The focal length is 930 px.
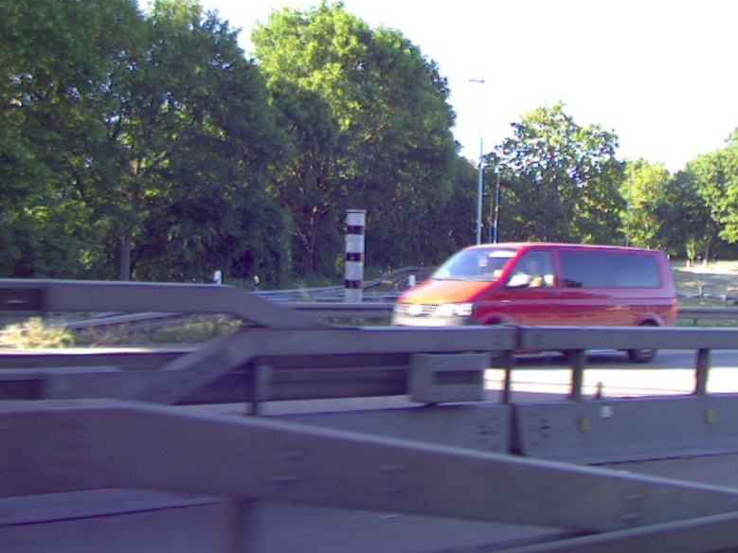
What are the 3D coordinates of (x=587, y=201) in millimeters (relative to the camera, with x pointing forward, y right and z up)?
(74450, 17047, 5679)

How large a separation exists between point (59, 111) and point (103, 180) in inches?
185

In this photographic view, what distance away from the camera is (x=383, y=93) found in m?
53.3

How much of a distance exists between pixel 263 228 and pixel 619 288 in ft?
98.1

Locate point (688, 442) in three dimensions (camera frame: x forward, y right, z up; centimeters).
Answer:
(732, 244, -123)

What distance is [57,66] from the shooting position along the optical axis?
1060 inches

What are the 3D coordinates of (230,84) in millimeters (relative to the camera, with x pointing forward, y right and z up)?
(38109, -5726, 7581)

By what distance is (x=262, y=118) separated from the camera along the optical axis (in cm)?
3573

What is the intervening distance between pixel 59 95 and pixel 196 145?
19.5 feet

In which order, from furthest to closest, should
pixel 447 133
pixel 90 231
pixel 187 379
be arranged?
pixel 447 133
pixel 90 231
pixel 187 379

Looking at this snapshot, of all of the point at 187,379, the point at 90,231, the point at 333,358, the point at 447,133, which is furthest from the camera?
the point at 447,133

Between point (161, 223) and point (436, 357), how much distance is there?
3517cm

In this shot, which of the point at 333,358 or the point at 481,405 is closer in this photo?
the point at 333,358

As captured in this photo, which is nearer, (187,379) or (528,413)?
(187,379)

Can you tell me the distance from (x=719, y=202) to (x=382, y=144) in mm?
32958

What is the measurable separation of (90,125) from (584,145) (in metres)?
51.9

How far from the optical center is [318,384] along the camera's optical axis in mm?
6061

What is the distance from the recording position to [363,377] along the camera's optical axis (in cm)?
623

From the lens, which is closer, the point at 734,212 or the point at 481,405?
the point at 481,405

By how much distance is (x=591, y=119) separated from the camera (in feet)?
239

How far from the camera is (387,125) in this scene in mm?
51818

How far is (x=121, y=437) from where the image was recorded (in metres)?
5.18

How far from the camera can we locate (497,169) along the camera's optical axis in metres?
77.5
